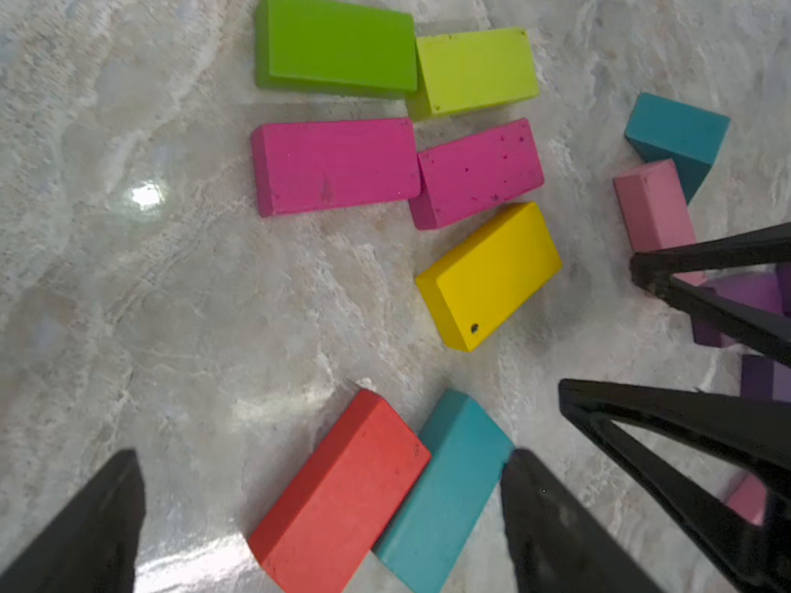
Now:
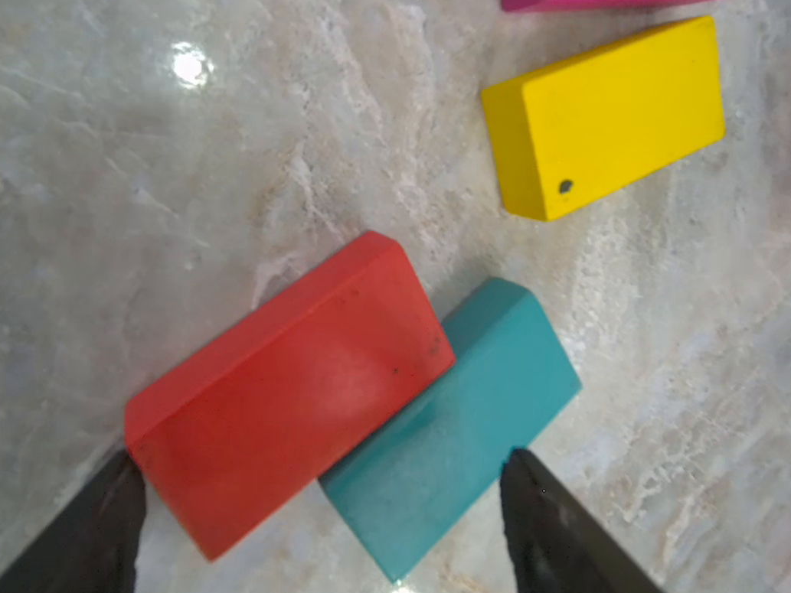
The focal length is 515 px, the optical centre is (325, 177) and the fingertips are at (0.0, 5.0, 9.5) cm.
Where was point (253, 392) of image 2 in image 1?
[320, 508]
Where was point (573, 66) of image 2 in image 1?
[462, 258]
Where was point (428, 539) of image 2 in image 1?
[444, 573]
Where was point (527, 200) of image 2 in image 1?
[455, 340]
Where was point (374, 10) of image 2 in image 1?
[345, 254]
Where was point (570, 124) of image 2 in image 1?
[468, 292]
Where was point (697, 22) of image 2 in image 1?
[528, 206]
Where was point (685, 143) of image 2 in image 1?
[540, 278]
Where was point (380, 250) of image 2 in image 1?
[374, 403]
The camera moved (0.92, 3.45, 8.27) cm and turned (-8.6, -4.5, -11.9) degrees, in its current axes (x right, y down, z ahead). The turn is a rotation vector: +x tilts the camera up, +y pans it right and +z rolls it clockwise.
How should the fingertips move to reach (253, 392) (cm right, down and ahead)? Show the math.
Match in image 1: (320, 508)
Lens distortion: small, but non-square pixels can throw off triangulation
Depth by eye ≈ 9.6 cm
Right of the camera ≈ -1.3 cm
Down from the camera ≈ 3.7 cm
Offset = (right, down, depth) - fingertips = (-1.3, 3.7, 9.6) - (0.0, 5.0, 9.5) = (-1.3, -1.3, 0.1) cm
Would closing now pinch that exact spot? maybe
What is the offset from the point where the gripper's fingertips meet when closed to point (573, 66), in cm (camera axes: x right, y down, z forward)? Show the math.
Match in image 1: (462, 258)
Lens distortion: small, but non-square pixels can throw off triangulation
Depth by eye ≈ 11.3 cm
Right of the camera = (x - centre x) · depth / focal length = (573 - 325) · 11.3 / 515 = 5.4 cm
Down from the camera = (y - centre y) · depth / focal length = (66 - 177) · 11.3 / 515 = -2.4 cm
Offset = (right, down, depth) - fingertips = (5.4, -2.4, 11.3) - (0.0, 5.0, 9.5) = (5.4, -7.4, 1.8) cm
Would closing now pinch that exact spot? no
